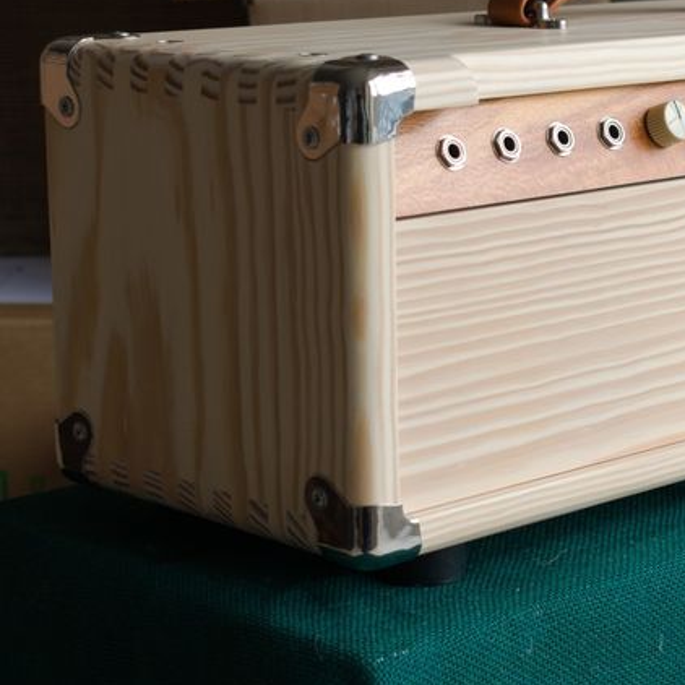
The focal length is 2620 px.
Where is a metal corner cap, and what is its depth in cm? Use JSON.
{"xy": [361, 528], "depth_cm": 112.5}
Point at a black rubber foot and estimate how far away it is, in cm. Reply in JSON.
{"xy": [429, 568], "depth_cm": 117.8}
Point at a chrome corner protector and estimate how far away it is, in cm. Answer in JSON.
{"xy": [354, 103], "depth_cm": 110.2}
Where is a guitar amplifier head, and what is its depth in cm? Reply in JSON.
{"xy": [570, 239], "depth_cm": 119.9}
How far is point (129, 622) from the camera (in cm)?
119.1
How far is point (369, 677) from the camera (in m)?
1.104
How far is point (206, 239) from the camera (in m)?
1.170
